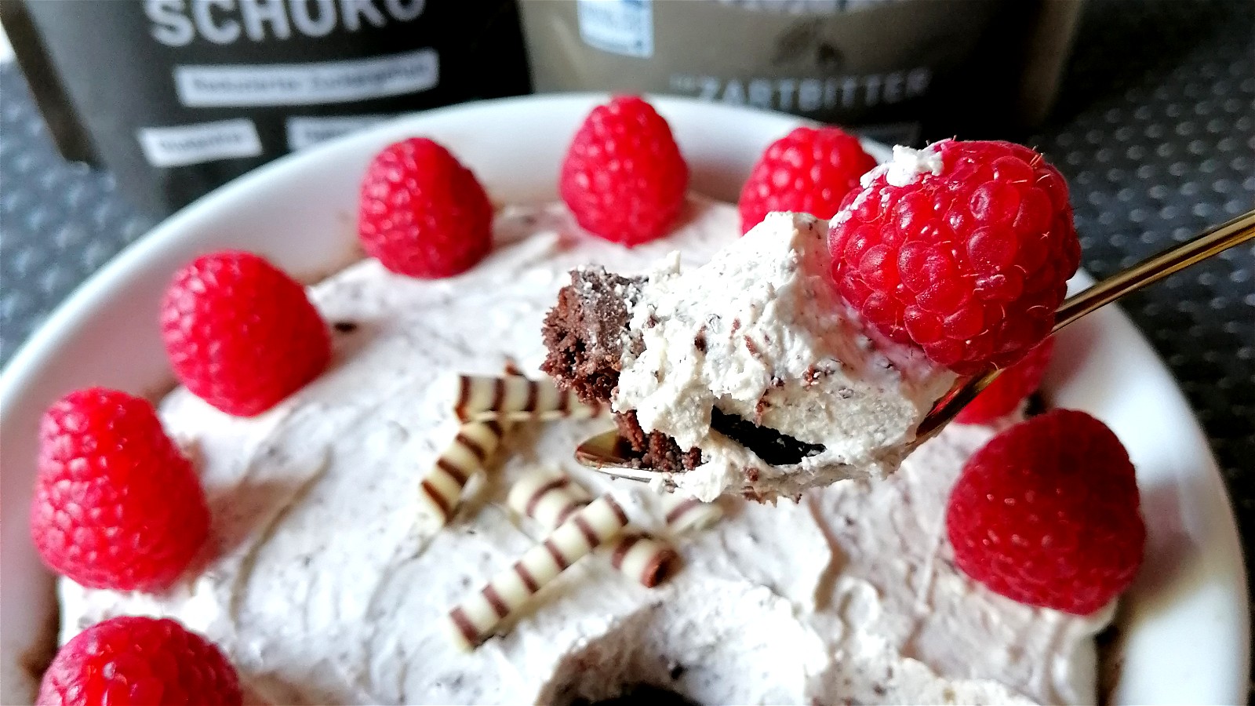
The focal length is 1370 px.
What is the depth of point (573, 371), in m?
0.142
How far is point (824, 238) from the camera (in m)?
0.140
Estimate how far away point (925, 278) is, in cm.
12.7
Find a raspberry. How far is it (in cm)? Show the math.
Pixel: (959, 252)
Opposite edges: (834, 275), (1074, 233)
Apparent span = √((1074 − 834)² + (275 − 233)²) = 244 px
True span ≈ 2.3 cm
Depth = focal length × true span / apparent span = 1370 × 2.3 / 244 = 12.9 cm
